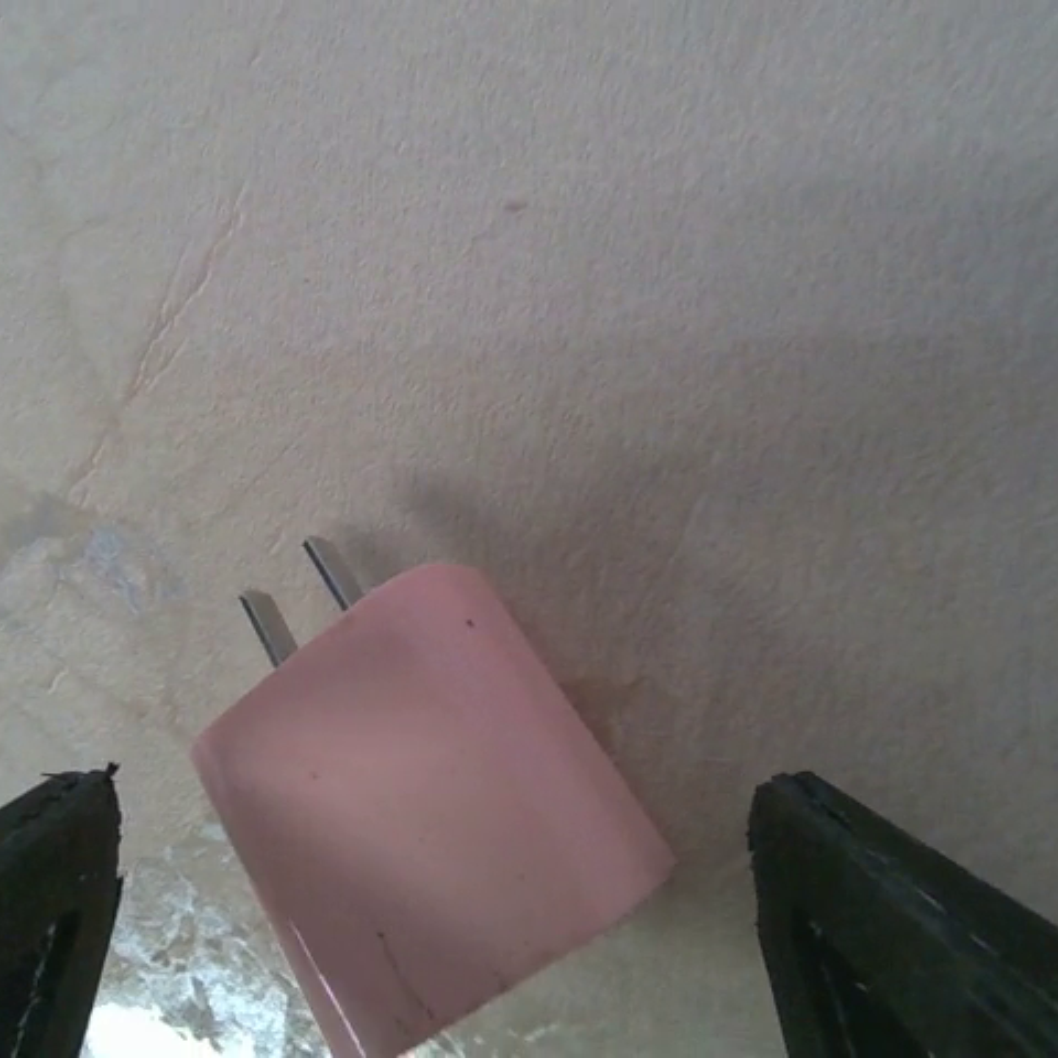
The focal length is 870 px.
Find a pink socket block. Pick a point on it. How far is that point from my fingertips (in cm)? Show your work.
Where the fingertips would meet: at (434, 824), depth ≈ 9.6 cm
Pink socket block: at (435, 832), depth ≈ 9.2 cm
Forward = object depth − fingertip depth = 9.2 − 9.6 = -0.4 cm
Right of the fingertips ≈ 0.0 cm
Down from the fingertips ≈ 0.0 cm
Total distance = √(forward² + right² + down²) = √((-0.4)² + 0.0² + 0.0²) = 0.4 cm
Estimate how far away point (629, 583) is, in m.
0.111
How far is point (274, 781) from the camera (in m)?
0.100
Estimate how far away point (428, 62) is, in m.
0.133
